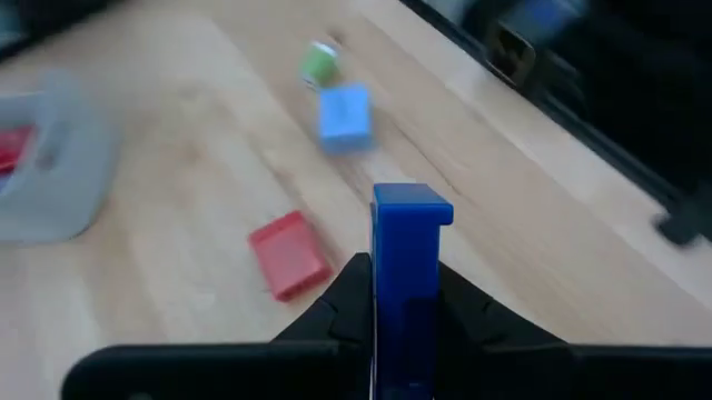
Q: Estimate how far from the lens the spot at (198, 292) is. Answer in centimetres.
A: That's 29.7 centimetres.
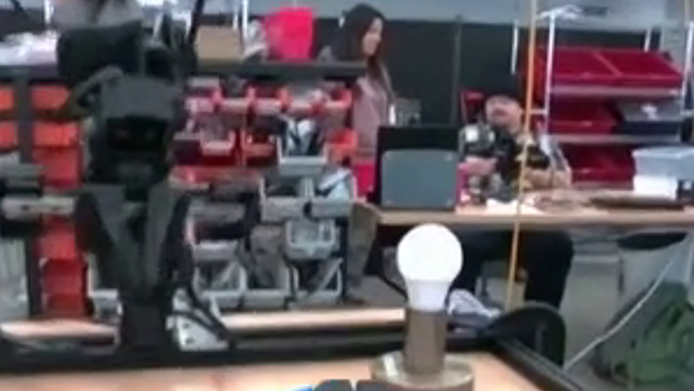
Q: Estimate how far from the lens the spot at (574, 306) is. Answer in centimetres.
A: That's 345.9 centimetres.
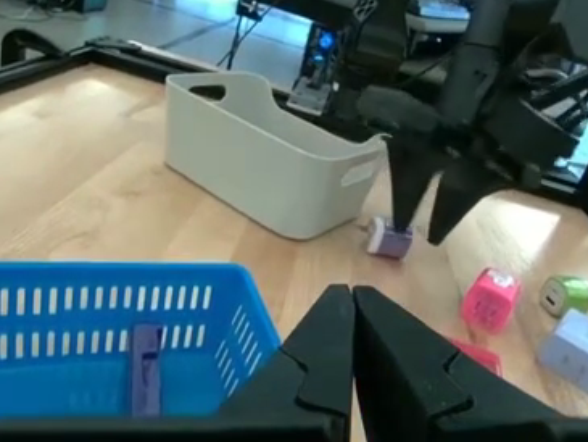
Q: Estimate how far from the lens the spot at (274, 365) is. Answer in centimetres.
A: That's 7.2 centimetres.
